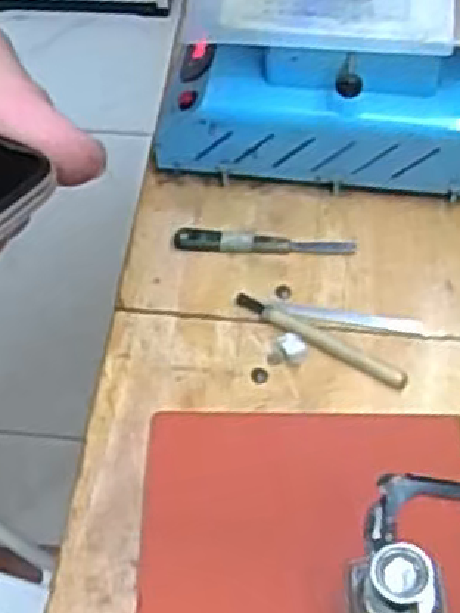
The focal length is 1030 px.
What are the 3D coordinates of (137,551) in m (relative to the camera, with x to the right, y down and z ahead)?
(-0.056, 0.148, 0.632)

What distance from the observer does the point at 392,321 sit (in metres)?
0.715

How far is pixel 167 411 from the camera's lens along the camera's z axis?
2.221ft

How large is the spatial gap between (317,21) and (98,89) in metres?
1.129

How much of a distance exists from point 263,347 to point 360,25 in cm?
22.6

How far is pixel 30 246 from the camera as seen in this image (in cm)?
160.4

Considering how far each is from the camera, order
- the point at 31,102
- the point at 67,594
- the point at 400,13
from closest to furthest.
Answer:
the point at 31,102 < the point at 67,594 < the point at 400,13

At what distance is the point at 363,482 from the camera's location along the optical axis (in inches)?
25.24

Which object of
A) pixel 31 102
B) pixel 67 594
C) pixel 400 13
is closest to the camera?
pixel 31 102

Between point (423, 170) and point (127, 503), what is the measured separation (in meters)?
0.315

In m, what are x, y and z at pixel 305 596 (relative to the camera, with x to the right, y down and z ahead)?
(0.044, 0.167, 0.609)

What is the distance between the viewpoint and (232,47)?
712 mm

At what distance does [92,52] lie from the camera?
179.2cm

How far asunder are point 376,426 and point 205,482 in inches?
4.50

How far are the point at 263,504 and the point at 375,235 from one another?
0.225 meters

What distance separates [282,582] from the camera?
0.615 metres

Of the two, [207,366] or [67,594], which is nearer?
[67,594]

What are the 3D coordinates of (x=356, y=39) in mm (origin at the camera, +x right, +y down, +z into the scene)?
(84, -178, 681)

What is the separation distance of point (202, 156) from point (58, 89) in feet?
3.532

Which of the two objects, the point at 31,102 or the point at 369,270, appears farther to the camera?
the point at 369,270

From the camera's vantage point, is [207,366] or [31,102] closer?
[31,102]

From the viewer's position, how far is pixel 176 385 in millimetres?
701

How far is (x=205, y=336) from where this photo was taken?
72.0 centimetres
